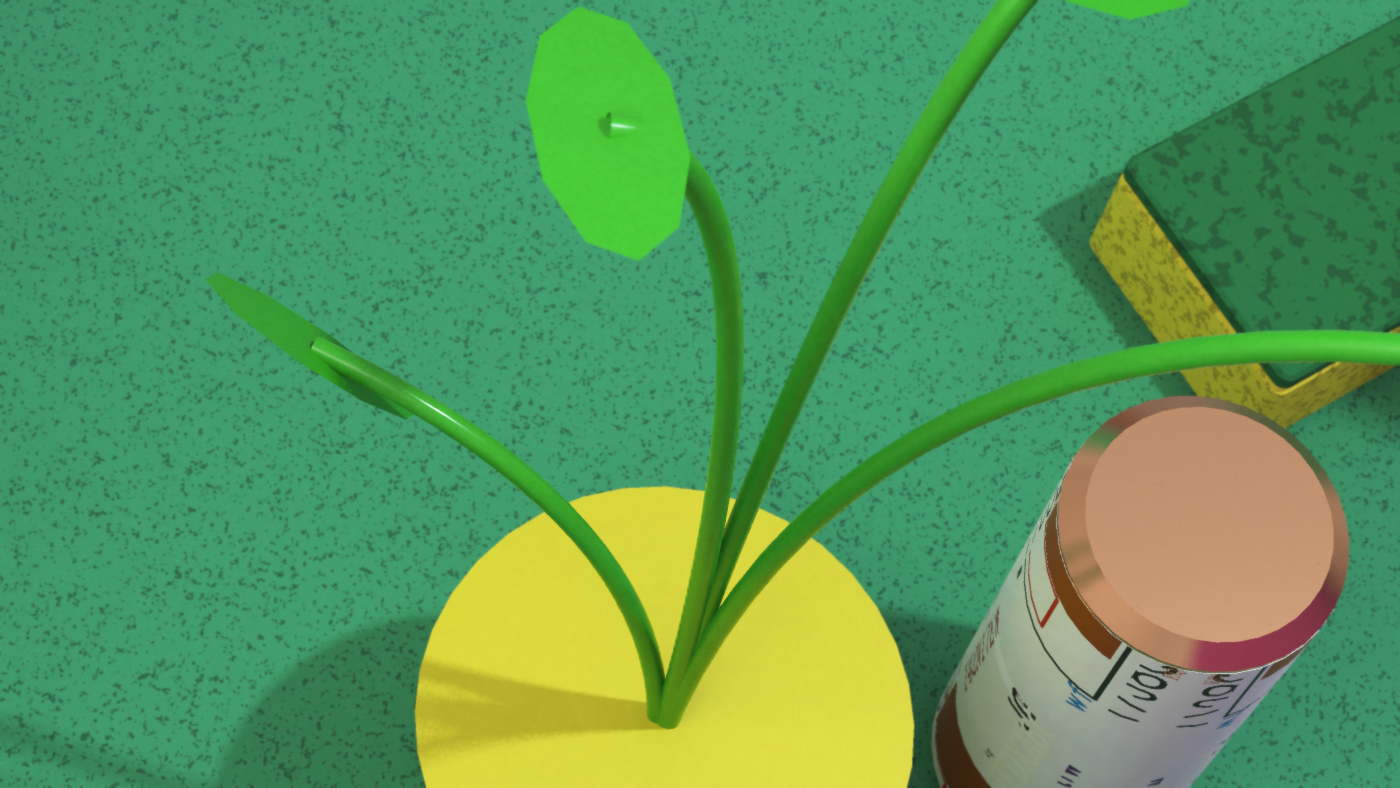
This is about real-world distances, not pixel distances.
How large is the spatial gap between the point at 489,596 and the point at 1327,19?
0.288m

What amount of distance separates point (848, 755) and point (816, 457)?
0.419ft

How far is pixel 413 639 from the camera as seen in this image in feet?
2.273

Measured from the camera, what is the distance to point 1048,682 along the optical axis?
23.84 inches

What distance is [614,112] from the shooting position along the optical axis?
1.315 ft

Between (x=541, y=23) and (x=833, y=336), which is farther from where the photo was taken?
(x=541, y=23)

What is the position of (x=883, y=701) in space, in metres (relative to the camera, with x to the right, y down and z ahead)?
(0.034, 0.058, 0.610)

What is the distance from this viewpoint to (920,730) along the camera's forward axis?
2.289ft

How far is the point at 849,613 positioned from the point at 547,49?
22.8cm

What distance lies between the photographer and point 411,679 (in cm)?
68.9

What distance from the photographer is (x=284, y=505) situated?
702 mm

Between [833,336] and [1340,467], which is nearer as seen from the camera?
[833,336]

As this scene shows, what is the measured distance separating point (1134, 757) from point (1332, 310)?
137 millimetres

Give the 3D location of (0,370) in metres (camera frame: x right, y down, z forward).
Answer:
(-0.152, -0.005, 0.707)

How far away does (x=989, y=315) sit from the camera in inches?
29.17

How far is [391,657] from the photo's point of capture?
0.691 m

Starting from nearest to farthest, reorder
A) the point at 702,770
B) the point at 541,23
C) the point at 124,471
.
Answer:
the point at 702,770
the point at 124,471
the point at 541,23

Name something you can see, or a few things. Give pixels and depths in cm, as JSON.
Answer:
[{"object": "can", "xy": [1147, 605], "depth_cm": 56.9}]
